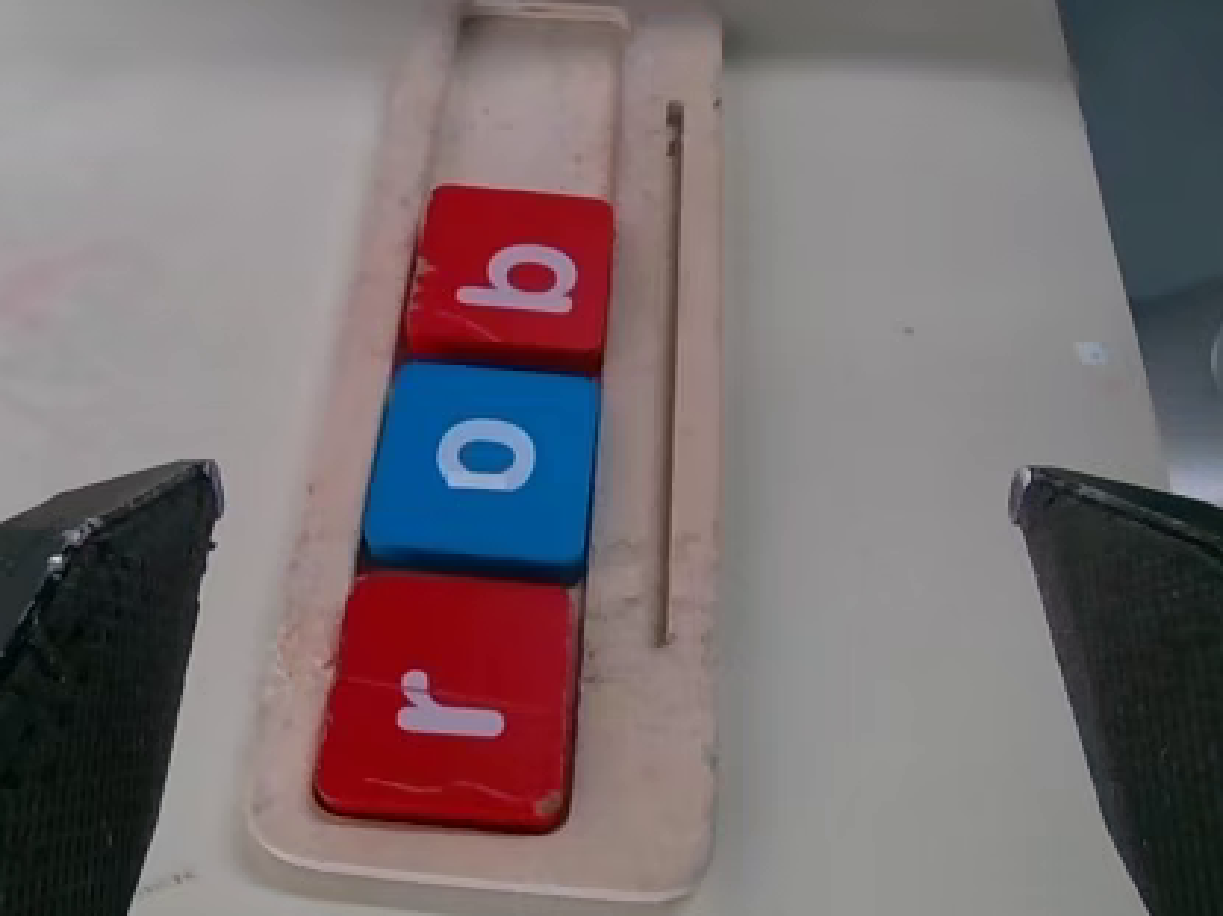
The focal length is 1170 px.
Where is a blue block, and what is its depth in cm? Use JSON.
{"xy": [490, 449], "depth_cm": 16.8}
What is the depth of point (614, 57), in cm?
22.1
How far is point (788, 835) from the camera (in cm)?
14.8
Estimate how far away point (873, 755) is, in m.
0.153
